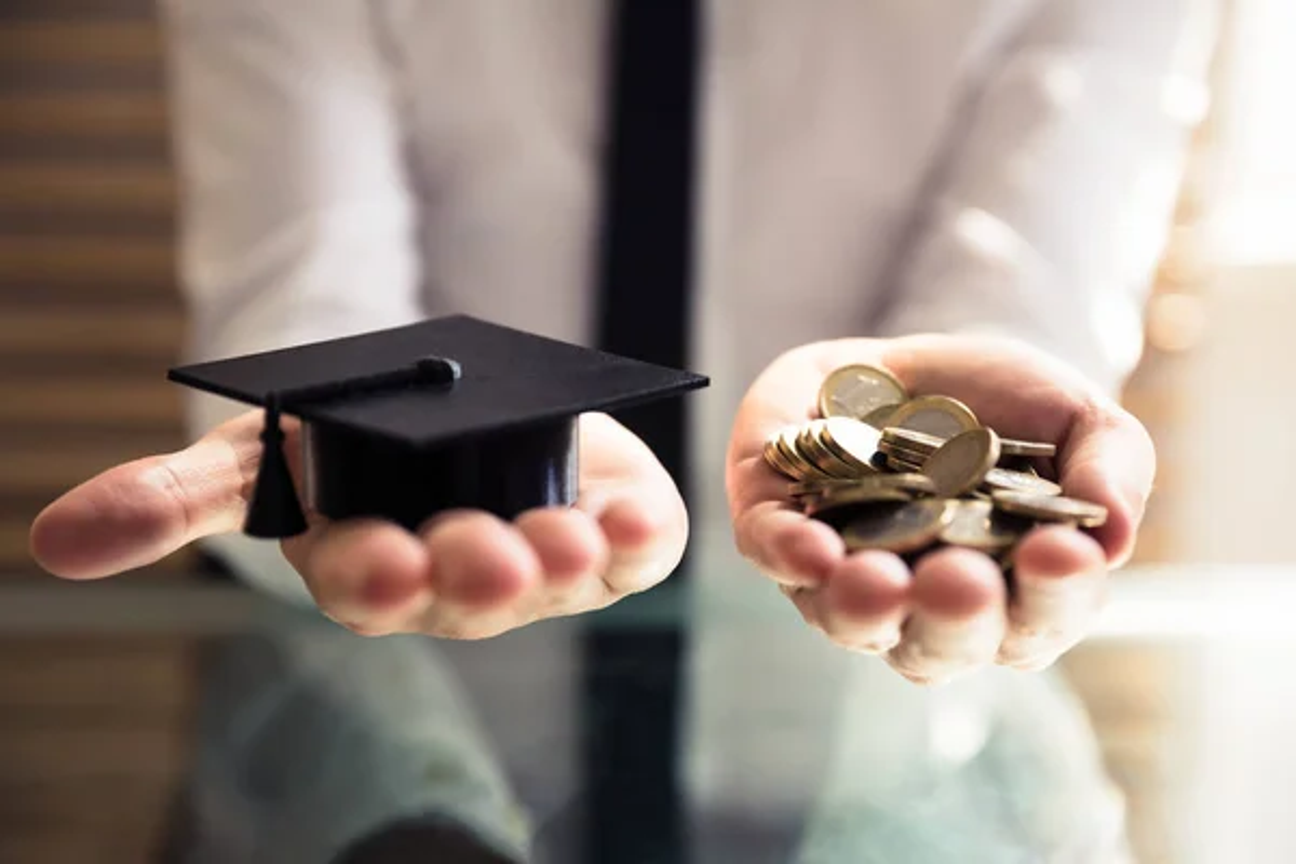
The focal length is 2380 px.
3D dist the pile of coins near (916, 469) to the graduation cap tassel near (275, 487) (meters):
0.188
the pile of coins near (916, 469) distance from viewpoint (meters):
0.699
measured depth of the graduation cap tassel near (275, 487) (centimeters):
64.2
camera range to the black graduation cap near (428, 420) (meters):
0.649
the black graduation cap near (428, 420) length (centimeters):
15.1
